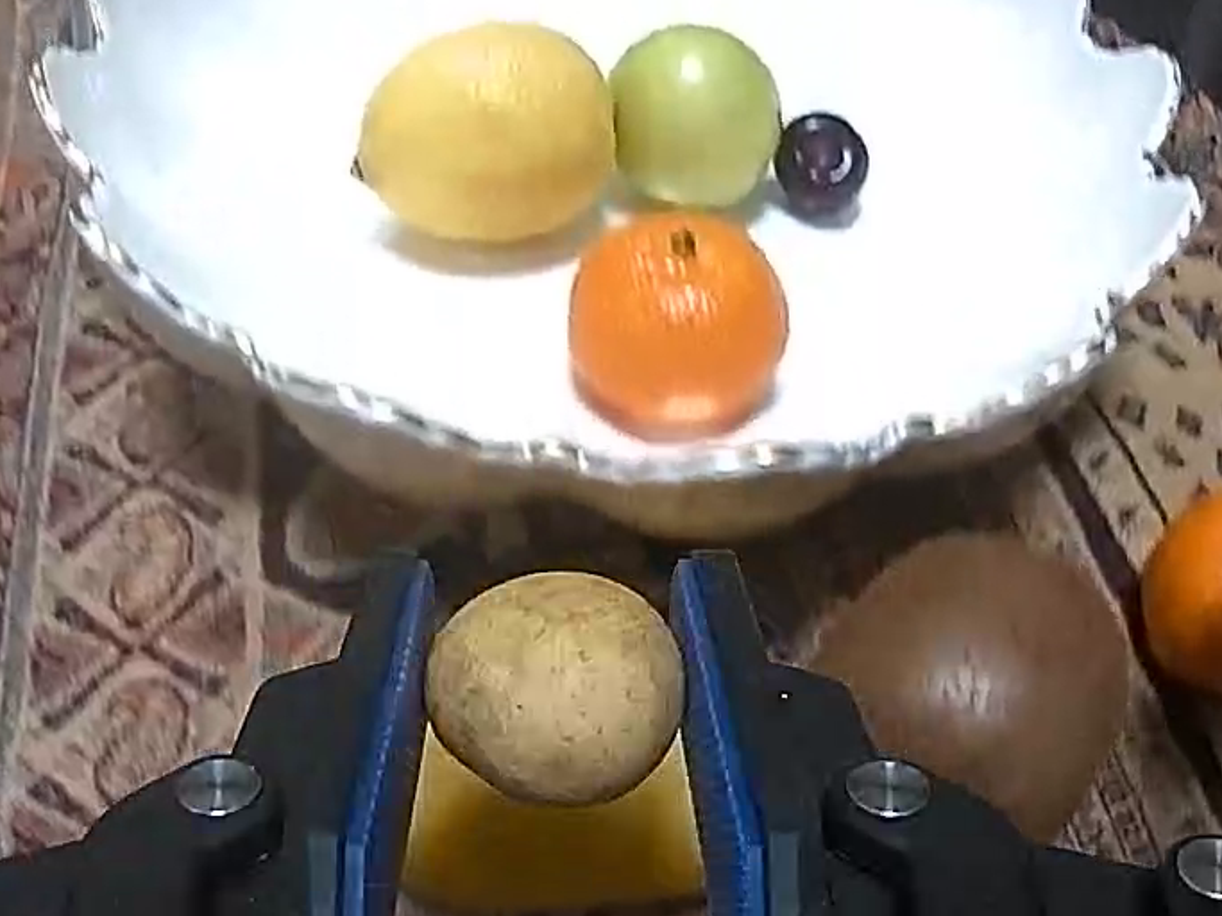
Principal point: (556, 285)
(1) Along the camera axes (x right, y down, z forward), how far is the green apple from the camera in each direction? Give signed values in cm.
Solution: (3.6, -4.8, 26.7)
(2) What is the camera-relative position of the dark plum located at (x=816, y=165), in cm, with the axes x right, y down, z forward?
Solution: (6.9, -3.6, 28.1)
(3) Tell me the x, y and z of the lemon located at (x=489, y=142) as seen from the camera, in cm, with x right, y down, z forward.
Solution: (-1.4, -3.6, 24.6)
